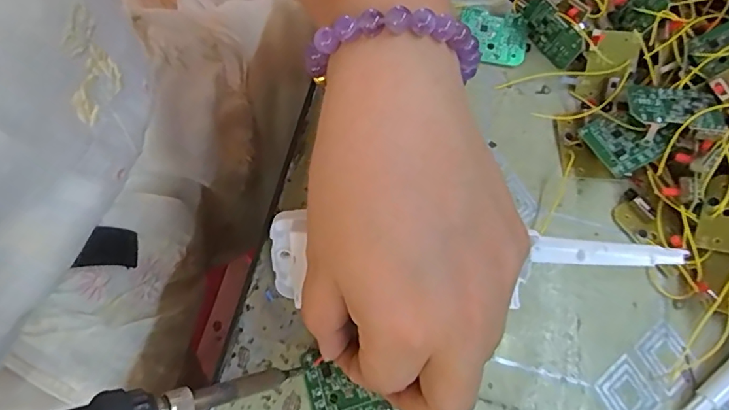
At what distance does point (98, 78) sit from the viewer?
24.1 cm

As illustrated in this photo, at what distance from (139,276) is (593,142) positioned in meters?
0.272

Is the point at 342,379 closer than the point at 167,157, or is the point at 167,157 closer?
the point at 342,379

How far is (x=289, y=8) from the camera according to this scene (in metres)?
0.464

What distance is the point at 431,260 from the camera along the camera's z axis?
0.159m

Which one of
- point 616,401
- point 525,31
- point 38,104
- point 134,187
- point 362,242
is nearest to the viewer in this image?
point 362,242

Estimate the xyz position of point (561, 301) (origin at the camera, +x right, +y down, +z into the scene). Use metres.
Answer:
(0.096, 0.047, 0.264)

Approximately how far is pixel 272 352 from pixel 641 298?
7.32 inches

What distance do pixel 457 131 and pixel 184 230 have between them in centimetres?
20.9

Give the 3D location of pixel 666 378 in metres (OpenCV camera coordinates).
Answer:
(0.140, 0.081, 0.257)

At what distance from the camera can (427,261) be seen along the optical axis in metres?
0.158

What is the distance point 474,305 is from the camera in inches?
6.52

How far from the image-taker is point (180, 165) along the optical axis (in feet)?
1.050

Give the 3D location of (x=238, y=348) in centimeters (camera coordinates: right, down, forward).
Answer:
(-5.9, 6.5, 23.2)

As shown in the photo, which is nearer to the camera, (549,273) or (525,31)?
(549,273)

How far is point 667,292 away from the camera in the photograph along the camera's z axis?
274 millimetres

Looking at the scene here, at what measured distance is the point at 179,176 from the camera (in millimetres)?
319

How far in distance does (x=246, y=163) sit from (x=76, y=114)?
0.574ft

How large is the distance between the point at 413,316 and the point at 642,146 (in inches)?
7.55

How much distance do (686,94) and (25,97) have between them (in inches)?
12.72

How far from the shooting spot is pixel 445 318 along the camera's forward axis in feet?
0.525

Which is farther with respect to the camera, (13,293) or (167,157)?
(167,157)

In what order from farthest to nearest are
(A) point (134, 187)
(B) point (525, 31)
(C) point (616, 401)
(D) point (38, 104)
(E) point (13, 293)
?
(B) point (525, 31)
(A) point (134, 187)
(C) point (616, 401)
(E) point (13, 293)
(D) point (38, 104)
